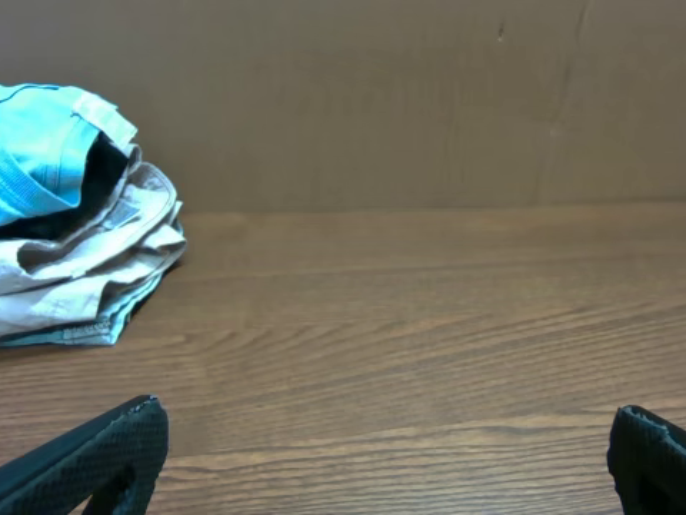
how far to the light blue T-shirt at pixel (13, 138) from the fingertips From the fingertips, the distance to the light blue T-shirt comes to 0.388 m.
